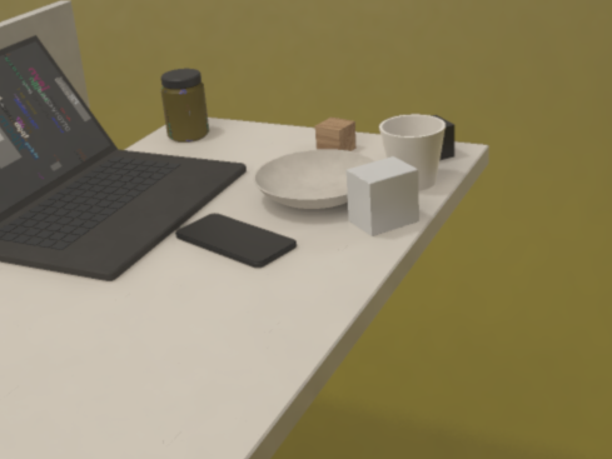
Operator: Please report the distance between the lens and the cup at (414, 146). In metres, please.
Robot: ~1.14 m
Operator: How far is point (128, 168) located from the box at (383, 195)? In metres, please.
Robot: ~0.40 m
Operator: Compute the norm of the vector from the cup at (414, 146) to the phone at (237, 240). In metres, please.
Robot: ~0.25 m
Operator: Out of point (60, 54) and the phone at (237, 240), which one is the farther away?
Robot: point (60, 54)
Operator: Can you tell how far point (75, 184) is from the camera? In metres, please.
Robot: ~1.24 m
Operator: Report the depth value at the box at (383, 195). In metres, please.
Robot: ~1.06 m
